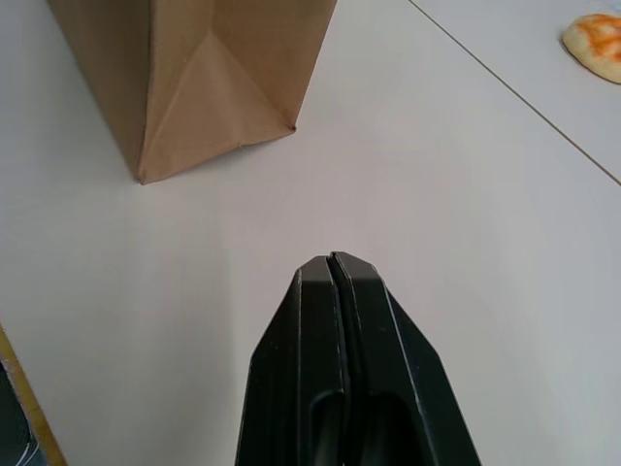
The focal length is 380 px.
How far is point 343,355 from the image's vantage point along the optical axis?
0.204 ft

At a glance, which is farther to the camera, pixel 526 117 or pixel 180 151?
pixel 526 117

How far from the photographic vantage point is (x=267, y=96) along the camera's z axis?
0.699 feet

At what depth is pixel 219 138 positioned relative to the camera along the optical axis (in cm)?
19.7

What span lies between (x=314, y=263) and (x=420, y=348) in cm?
2.9

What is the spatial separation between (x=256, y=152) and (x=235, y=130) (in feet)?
0.05

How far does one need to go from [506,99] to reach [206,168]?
259 millimetres

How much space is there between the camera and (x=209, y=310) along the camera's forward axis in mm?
161

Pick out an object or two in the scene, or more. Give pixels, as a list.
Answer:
- bag [204,78]

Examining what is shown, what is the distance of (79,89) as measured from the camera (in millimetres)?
202

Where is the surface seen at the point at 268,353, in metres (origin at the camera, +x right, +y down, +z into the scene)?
(-0.006, 0.020, 0.064)

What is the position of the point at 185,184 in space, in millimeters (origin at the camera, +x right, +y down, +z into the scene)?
(-59, -23, 188)

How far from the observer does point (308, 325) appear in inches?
2.56

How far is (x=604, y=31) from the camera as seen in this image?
37.2 cm

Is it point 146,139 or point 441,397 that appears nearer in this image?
point 441,397

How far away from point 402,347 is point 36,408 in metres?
0.14

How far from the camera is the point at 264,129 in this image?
21.1 cm
